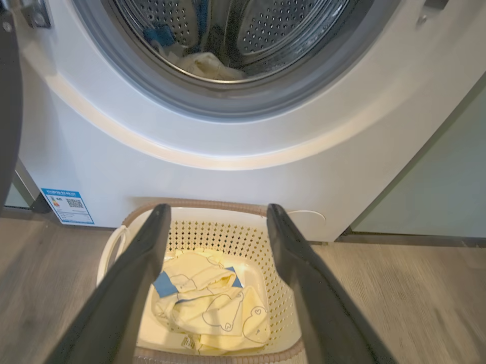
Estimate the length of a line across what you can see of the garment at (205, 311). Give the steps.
Actual size ≈ 12.6 cm
Endpoints: (184, 332), (238, 280)
Size in pixels = √((238 − 184)² + (332 − 280)²) = 75 px
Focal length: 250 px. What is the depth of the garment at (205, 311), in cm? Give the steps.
Distance from the camera = focal length × actual size ÷ size in pixels = 250 × 12.6 ÷ 75 = 42.0 cm
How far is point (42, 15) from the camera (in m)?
0.251
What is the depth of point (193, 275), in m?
0.442
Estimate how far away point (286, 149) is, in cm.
37.7
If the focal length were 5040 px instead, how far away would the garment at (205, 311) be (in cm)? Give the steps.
Distance from the camera = focal length × actual size ÷ size in pixels = 5040 × 12.6 ÷ 75 = 846.7 cm
